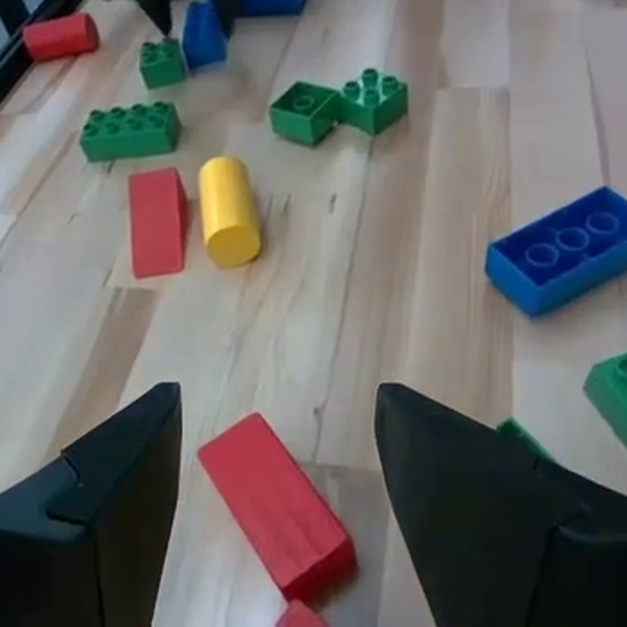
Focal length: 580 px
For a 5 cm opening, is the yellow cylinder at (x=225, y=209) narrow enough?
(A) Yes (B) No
(A)

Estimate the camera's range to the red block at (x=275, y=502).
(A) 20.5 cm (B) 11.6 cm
(A)

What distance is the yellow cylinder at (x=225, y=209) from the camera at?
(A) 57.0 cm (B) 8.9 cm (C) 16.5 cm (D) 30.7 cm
(D)

